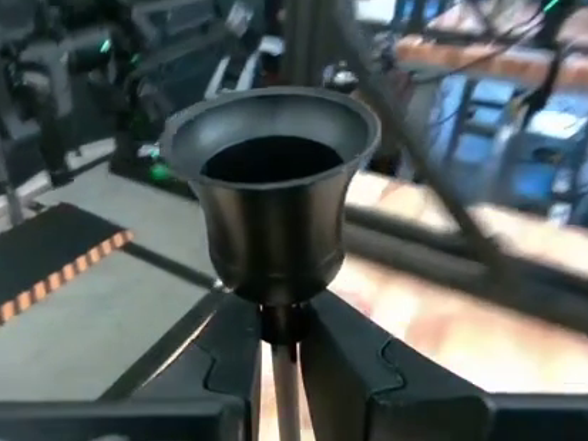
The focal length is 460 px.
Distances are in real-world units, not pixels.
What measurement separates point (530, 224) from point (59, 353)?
4.574 ft

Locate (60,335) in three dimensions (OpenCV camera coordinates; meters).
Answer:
(-0.788, 0.387, 1.466)

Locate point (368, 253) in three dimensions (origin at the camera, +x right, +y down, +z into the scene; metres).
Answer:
(0.074, 0.035, 0.487)

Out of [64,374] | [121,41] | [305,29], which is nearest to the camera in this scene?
[305,29]

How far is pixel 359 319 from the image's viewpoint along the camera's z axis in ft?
0.279

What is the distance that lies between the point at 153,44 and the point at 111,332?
1221 millimetres

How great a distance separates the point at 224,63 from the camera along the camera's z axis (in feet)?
2.240

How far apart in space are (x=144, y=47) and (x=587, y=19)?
155.1cm

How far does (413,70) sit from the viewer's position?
137.5 cm

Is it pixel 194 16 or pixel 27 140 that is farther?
pixel 194 16

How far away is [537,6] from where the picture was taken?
4.549 ft

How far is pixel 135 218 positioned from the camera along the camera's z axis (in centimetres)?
207.9

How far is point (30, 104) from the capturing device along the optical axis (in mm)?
394

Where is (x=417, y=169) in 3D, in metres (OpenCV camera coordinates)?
(0.106, -0.044, 0.416)

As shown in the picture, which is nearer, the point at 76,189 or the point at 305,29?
the point at 305,29

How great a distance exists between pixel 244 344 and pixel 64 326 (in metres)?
1.661

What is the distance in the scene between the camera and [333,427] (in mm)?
77

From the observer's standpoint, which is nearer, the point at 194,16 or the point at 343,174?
the point at 343,174

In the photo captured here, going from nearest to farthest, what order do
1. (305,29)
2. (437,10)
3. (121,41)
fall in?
(305,29) → (121,41) → (437,10)

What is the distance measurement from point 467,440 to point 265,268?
4.7cm

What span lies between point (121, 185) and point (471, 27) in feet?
5.634

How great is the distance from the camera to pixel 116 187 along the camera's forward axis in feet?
7.570

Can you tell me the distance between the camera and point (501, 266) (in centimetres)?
44.0
